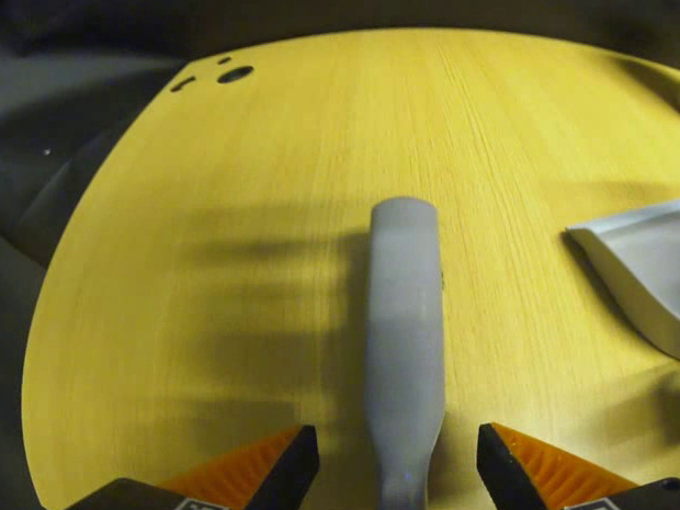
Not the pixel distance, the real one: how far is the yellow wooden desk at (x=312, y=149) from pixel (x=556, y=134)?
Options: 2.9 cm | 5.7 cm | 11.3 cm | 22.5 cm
22.5 cm
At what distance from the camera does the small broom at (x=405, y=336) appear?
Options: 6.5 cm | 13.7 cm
13.7 cm
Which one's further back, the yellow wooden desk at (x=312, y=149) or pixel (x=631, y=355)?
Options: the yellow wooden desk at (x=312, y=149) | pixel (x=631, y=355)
the yellow wooden desk at (x=312, y=149)
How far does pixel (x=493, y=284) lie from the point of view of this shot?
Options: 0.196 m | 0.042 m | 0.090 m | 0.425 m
0.196 m
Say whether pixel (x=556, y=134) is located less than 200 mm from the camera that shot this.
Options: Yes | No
No
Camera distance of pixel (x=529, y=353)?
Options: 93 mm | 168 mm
168 mm
